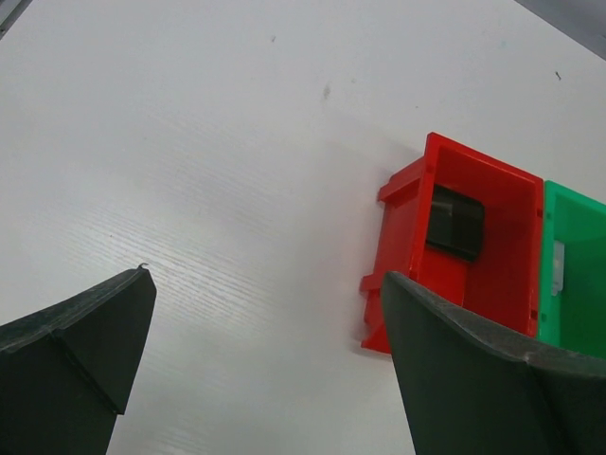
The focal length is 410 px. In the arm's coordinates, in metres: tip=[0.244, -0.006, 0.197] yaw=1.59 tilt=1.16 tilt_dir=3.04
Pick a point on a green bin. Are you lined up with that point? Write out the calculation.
Green bin: pixel (595, 286)
Spot straight below the gripper: (210, 310)
Error right in the image ≈ 0.371 m
Error up in the image ≈ 0.029 m
Image right, in the arm's axes = (cos(yaw), sin(yaw)) = (cos(1.59), sin(1.59)) = (-0.019, 1.000)
Image up, in the arm's axes = (-sin(yaw), cos(yaw)) = (-1.000, -0.019)
Move = error right × image right + error up × image up = 0.371 × (-0.019, 1.000) + 0.029 × (-1.000, -0.019) = (-0.036, 0.370) m
New position = tip + move = (0.244, -0.006) + (-0.036, 0.370) = (0.208, 0.364) m
Distance to move = √((-0.036)² + 0.370²) = 0.372 m
Lined up (within 0.02 m)? 0.372 ≥ 0.02, so no
